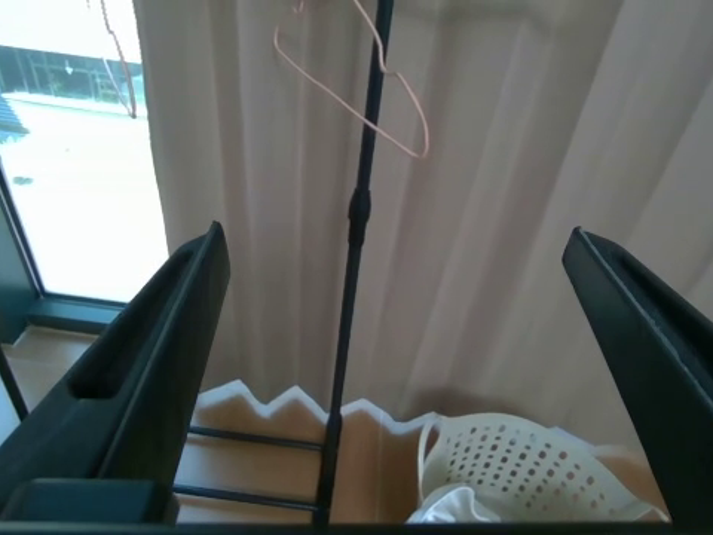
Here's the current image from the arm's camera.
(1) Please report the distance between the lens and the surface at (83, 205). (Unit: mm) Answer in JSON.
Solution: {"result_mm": 1358}
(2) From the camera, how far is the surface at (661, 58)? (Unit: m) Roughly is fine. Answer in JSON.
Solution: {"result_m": 0.75}
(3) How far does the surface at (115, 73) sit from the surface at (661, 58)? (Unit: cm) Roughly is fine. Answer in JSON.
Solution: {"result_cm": 111}
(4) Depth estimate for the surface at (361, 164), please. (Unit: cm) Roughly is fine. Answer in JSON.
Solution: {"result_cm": 69}
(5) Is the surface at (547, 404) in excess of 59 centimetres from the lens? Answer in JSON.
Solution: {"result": true}
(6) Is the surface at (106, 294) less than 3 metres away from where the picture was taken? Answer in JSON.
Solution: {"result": true}
